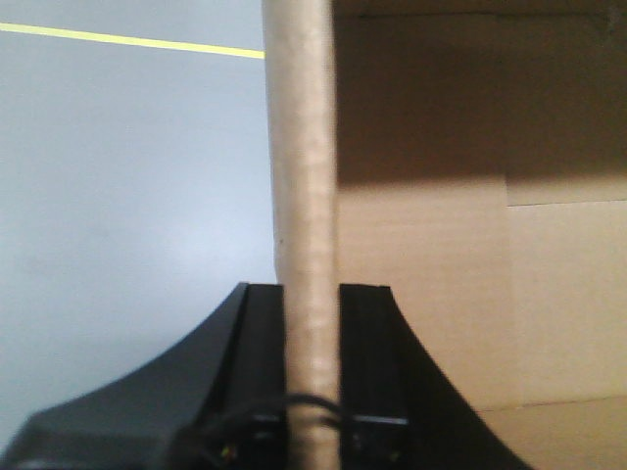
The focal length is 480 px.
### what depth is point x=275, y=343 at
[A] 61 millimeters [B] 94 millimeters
B

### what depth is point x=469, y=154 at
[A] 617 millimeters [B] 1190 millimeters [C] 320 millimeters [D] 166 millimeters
C

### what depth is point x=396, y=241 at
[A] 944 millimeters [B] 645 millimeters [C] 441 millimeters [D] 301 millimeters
D

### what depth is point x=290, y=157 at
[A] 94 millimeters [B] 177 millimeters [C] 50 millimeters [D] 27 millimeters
A

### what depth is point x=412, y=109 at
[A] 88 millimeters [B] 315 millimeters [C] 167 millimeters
B

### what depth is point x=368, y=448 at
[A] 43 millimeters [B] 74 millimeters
B

